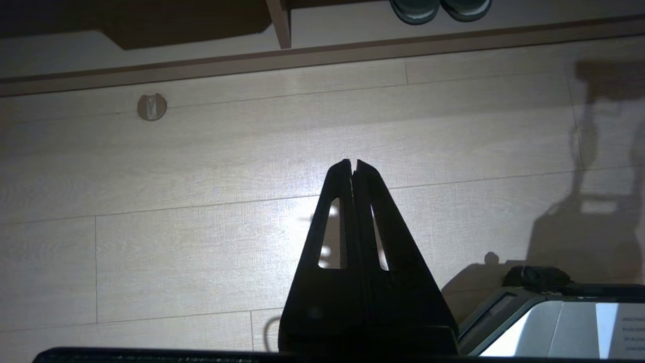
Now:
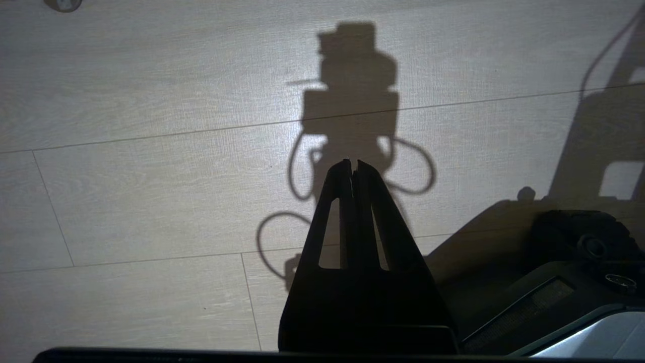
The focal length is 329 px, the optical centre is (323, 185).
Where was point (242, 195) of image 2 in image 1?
[257, 256]
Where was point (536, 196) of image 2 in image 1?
[500, 260]
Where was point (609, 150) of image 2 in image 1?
[548, 221]
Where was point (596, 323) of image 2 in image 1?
[529, 312]
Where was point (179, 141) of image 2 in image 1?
[213, 210]
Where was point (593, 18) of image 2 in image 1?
[510, 129]
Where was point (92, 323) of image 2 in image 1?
out of view
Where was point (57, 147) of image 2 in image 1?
[115, 214]
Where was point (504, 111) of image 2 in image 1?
[461, 191]
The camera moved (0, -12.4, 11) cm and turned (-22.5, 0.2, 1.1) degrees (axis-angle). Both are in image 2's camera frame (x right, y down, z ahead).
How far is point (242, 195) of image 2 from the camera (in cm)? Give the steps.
Match in image 1: (257, 256)
Lens distortion: small
Without the rotation = (257, 256) rotated by (22.5, -0.2, -1.1) degrees = (256, 126)
Shift in y = 126 - 195 = -69 px
Pixels from centre = 126 - 185 = -59 px
Depth = (focal length × move down - pixels from centre × move ahead) / shift = (329 × (-12.4) - (-59) × 11) / (-69) = (-4079.6 - (-649)) / (-69) = -3430.6 / (-69) = 49.7 cm
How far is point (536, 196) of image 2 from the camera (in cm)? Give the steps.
Match in image 1: (500, 260)
Lens distortion: small
Without the rotation = (500, 260) rotated by (22.5, -0.2, -1.1) degrees = (497, 126)
Shift in y = 126 - 196 = -70 px
Pixels from centre = 126 - 185 = -59 px
Depth = (focal length × move down - pixels from centre × move ahead) / shift = (329 × (-12.4) - (-59) × 11) / (-70) = (-4079.6 - (-649)) / (-70) = -3430.6 / (-70) = 49.0 cm
